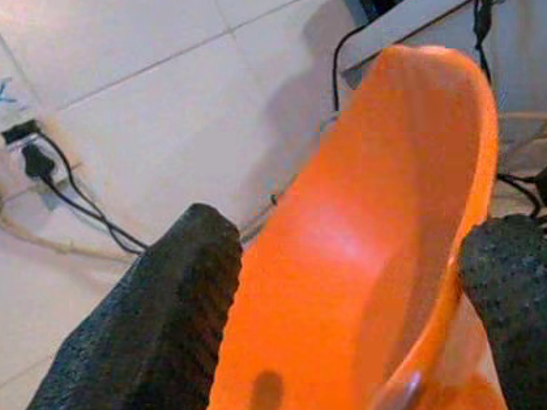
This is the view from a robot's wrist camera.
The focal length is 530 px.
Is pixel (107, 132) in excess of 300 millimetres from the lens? yes
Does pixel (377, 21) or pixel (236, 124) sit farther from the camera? pixel (236, 124)
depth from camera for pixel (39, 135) 677 millimetres
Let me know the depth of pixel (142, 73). 728 millimetres
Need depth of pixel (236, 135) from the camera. 764 millimetres
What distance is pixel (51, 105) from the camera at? 692 millimetres
